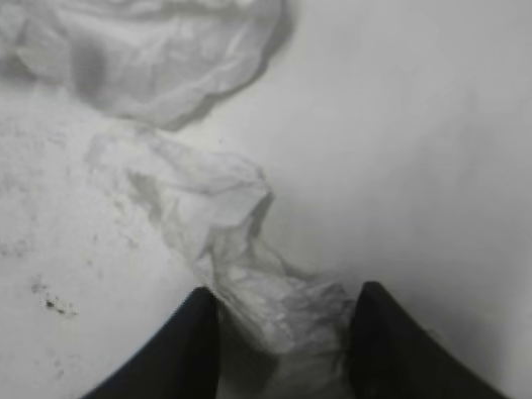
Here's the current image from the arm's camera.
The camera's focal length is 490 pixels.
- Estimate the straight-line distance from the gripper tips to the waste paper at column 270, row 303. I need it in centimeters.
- 0.9 cm
